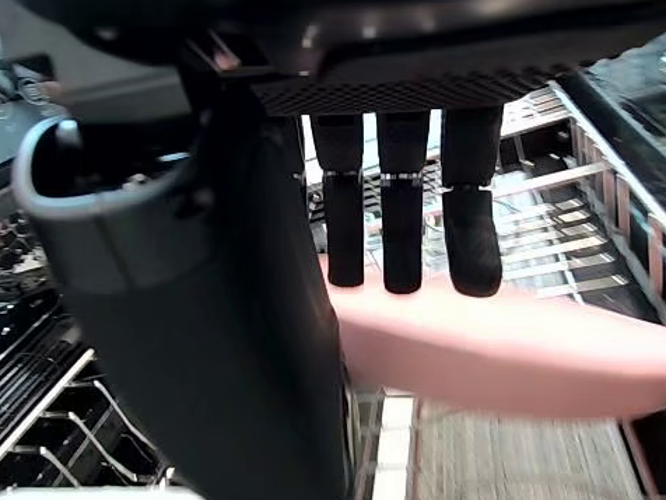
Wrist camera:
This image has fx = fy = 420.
How far does the spot at pixel (661, 335) lie from the point of view of this shot?
=> 11.8 cm
What's the z-distance of the spot at pixel (533, 352) from the camera?
=> 11.5 cm
depth from camera for the spot at pixel (662, 342)
=> 11.5 cm
The spot at pixel (579, 413) is less than 20 cm from camera, true? Reply YES or NO.
=> YES
the spot at pixel (66, 143) further than 3.2 cm from cam
Reply YES or NO.
=> YES
